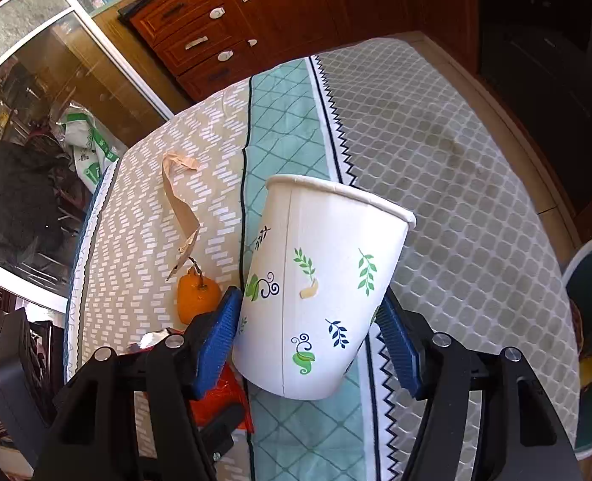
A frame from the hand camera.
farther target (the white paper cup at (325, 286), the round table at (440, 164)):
the round table
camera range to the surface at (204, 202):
23.6 centimeters
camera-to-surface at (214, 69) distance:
103.1 centimeters
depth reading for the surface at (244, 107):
27.7 centimeters
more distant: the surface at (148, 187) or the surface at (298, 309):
the surface at (148, 187)
